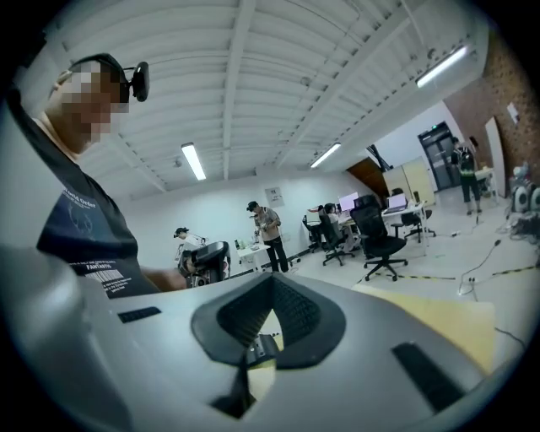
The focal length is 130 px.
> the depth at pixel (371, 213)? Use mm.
1661 mm
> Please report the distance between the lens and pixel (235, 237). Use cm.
325 cm
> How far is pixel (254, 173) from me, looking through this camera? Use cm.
389 cm
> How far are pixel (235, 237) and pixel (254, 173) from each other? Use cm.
204 cm
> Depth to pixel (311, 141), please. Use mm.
3054 mm
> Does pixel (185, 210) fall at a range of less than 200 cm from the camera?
no
